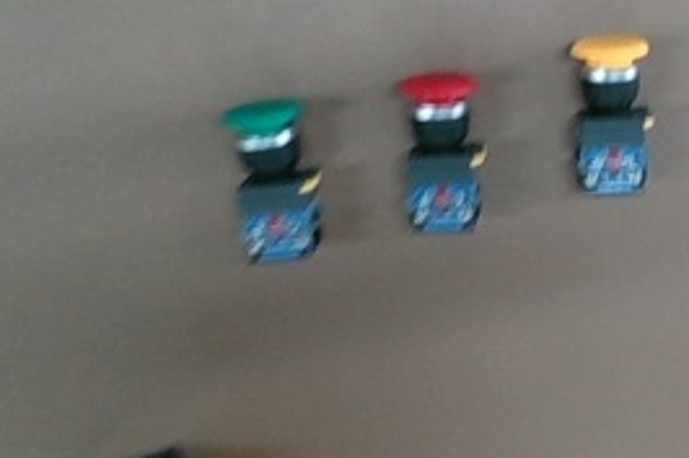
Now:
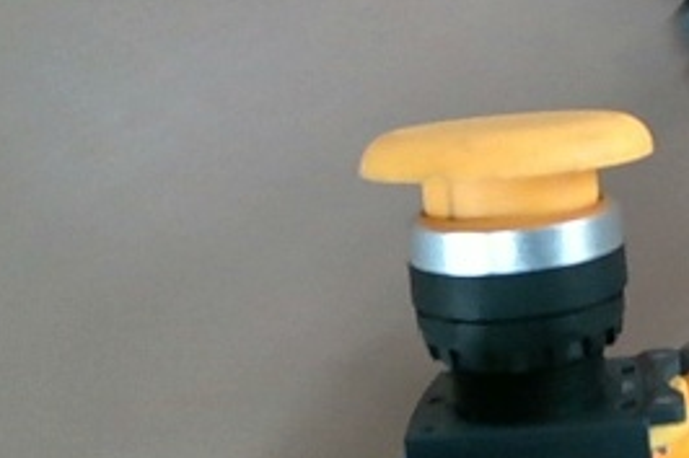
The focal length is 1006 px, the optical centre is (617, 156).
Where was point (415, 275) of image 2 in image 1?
moved
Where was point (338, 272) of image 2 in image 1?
out of view
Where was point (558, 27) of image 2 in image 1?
[140, 161]
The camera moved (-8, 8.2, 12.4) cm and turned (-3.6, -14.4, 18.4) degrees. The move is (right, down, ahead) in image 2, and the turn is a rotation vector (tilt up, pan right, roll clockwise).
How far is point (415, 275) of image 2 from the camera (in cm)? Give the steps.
In image 1: it moved, so can't triangulate
Depth by eye ≈ 14.1 cm
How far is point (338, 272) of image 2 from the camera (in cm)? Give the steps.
In image 1: out of view, so can't triangulate
Depth by eye ≈ 48.2 cm
